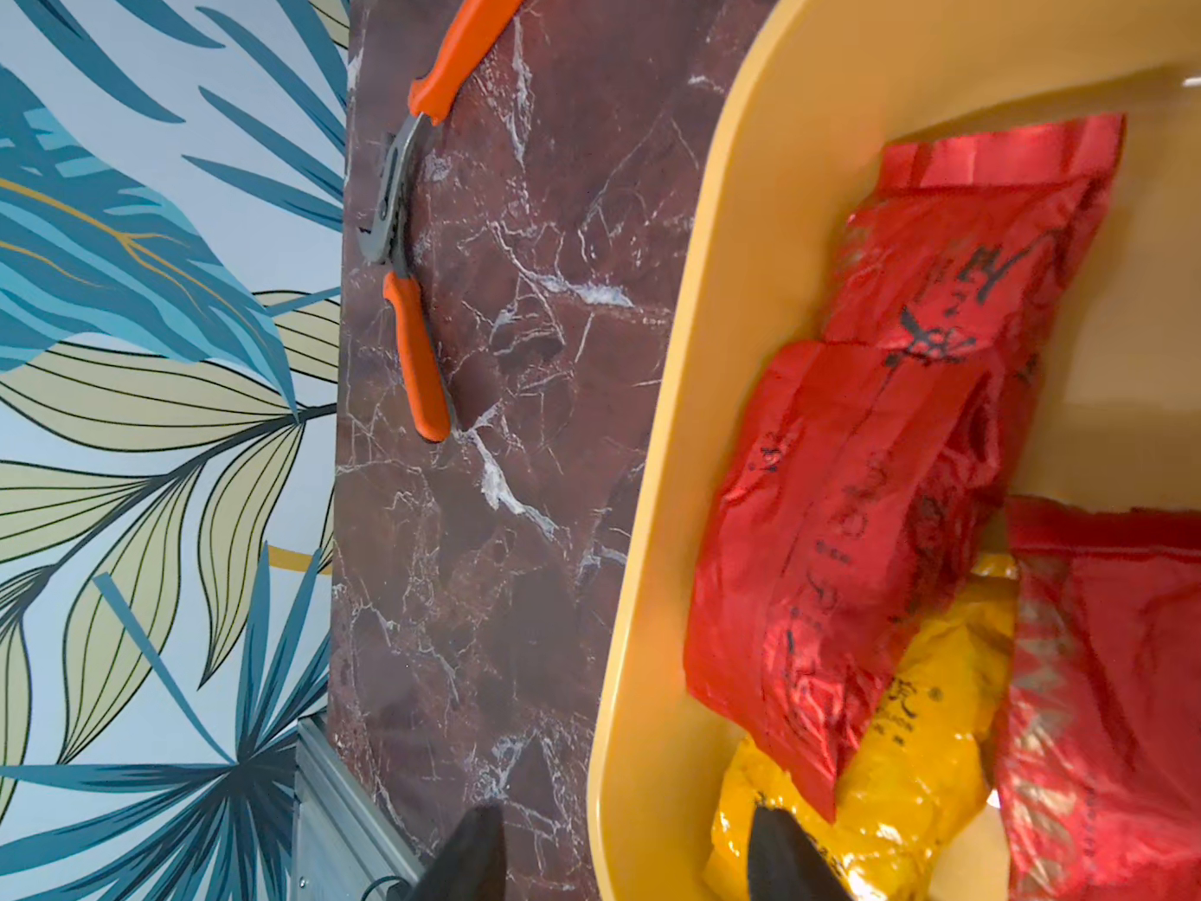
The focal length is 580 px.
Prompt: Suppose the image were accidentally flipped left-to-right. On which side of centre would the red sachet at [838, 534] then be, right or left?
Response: Left.

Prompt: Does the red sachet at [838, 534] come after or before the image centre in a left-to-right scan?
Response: After.

